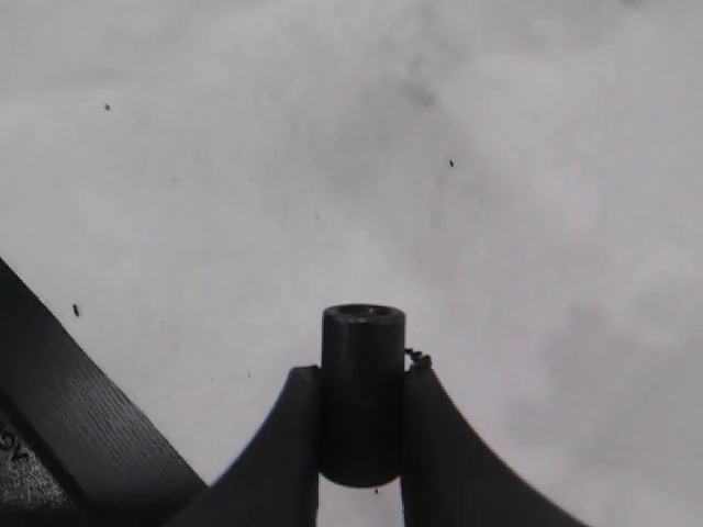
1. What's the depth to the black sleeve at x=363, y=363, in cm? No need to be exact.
Its depth is about 10 cm.
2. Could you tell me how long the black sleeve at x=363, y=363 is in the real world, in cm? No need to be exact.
Roughly 4 cm at its longest.
